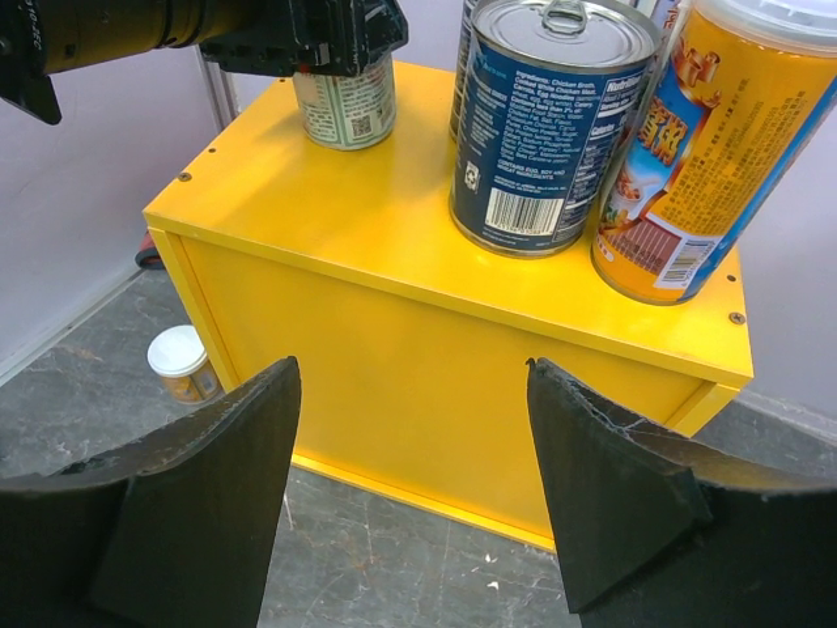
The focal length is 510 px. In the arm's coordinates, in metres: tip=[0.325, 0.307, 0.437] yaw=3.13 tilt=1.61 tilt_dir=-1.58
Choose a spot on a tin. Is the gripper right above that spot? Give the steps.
Tin: pixel (556, 68)
Where the gripper would land: (403, 483)
Error right in the image ≈ 0.057 m
Error up in the image ≈ 0.125 m
Image right, in the arm's axes = (cos(yaw), sin(yaw)) = (cos(3.13), sin(3.13)) = (-1.000, 0.012)
Image up, in the arm's axes = (-sin(yaw), cos(yaw)) = (-0.012, -1.000)
Move = error right × image right + error up × image up = 0.057 × (-1.000, 0.012) + 0.125 × (-0.012, -1.000) = (-0.059, -0.124) m
Goal = tip + move = (0.325, 0.307) + (-0.059, -0.124) = (0.266, 0.183) m
Length of the move = √((-0.059)² + (-0.124)²) = 0.137 m
Lined up (within 0.02 m)? 0.137 ≥ 0.02, so no
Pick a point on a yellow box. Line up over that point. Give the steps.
Yellow box: pixel (321, 255)
Where the gripper would land: (403, 483)
Error right in the image ≈ -0.048 m
Error up in the image ≈ 0.127 m
Image right, in the arm's axes = (cos(yaw), sin(yaw)) = (cos(3.13), sin(3.13)) = (-1.000, 0.012)
Image up, in the arm's axes = (-sin(yaw), cos(yaw)) = (-0.012, -1.000)
Move = error right × image right + error up × image up = -0.048 × (-1.000, 0.012) + 0.127 × (-0.012, -1.000) = (0.046, -0.128) m
Goal = tip + move = (0.325, 0.307) + (0.046, -0.128) = (0.371, 0.179) m
Length of the move = √(0.046² + (-0.128)²) = 0.136 m
Lined up before the move (within 0.02 m)? 0.136 ≥ 0.02, so no
